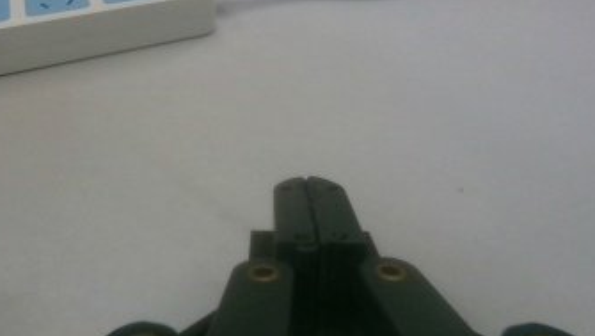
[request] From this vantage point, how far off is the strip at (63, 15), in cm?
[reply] 21.1
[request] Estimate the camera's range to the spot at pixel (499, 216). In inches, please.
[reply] 7.2
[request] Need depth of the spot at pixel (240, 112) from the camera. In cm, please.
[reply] 21.3
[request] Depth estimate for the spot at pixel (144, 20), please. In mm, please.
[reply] 232
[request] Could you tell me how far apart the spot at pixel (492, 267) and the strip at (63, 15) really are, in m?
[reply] 0.252
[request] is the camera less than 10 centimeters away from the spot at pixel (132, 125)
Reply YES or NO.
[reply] NO
